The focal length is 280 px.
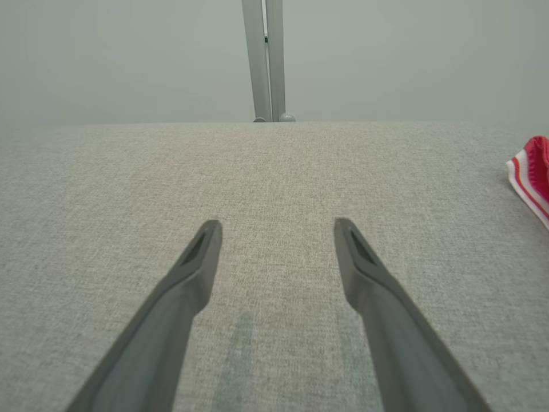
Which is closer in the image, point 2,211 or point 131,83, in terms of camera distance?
point 2,211

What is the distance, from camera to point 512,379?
0.372 ft

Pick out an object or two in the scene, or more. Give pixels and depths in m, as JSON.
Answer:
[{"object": "metal post", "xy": [259, 58], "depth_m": 0.580}]

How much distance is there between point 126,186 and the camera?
0.227 m

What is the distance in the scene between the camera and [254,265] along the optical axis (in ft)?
0.523

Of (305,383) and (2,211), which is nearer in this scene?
(305,383)

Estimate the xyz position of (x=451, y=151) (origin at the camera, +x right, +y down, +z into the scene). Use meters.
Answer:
(0.156, -0.048, 0.251)

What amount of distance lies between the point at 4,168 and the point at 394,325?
371 mm

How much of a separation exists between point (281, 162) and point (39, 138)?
31.2cm

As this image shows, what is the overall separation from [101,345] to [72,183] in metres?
0.163

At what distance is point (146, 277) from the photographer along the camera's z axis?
0.514ft

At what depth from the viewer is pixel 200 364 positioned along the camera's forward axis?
0.122 meters

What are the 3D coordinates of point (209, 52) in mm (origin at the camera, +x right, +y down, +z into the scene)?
(-136, -320, 579)

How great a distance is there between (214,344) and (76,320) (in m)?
0.075

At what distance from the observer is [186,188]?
219 millimetres

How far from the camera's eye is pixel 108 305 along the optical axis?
0.145 meters

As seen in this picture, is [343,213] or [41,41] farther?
[41,41]

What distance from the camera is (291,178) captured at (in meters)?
0.222
